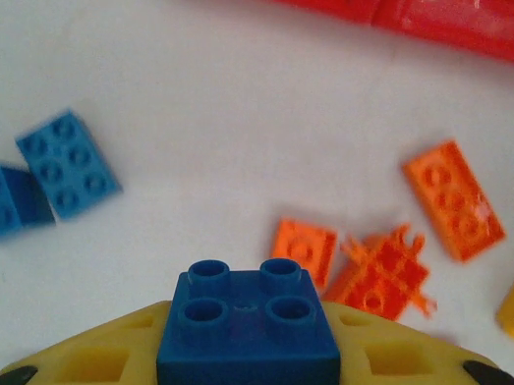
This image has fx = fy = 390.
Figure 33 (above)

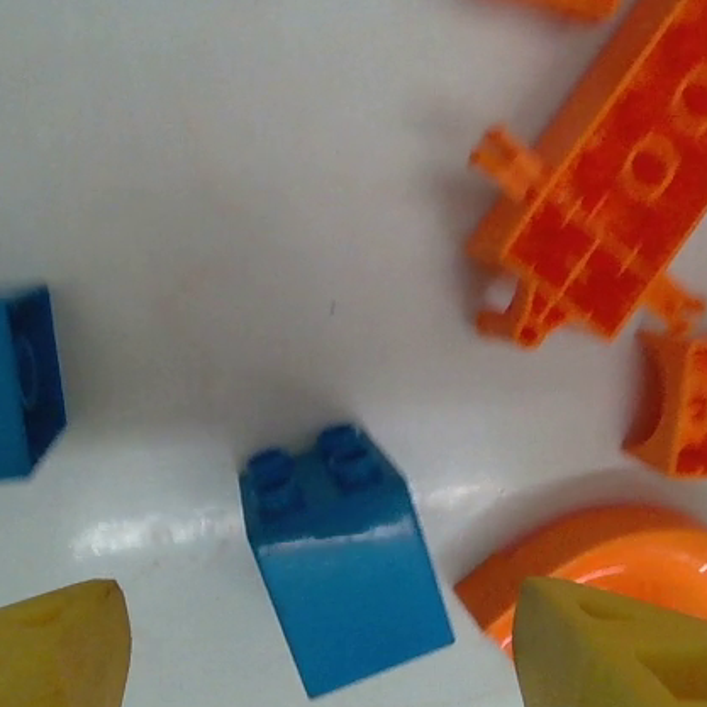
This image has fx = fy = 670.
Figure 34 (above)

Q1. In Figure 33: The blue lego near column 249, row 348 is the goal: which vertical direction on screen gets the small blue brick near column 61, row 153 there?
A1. Down.

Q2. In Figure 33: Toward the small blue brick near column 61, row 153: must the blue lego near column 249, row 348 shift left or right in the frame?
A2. Left.

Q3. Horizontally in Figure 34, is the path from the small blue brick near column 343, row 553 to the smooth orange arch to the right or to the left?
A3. Right.

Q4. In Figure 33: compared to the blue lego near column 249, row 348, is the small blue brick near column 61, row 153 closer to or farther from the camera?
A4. Farther.

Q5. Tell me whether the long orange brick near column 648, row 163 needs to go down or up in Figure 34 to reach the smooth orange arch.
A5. Down.

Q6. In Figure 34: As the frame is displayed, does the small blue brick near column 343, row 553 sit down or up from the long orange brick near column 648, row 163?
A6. Down.

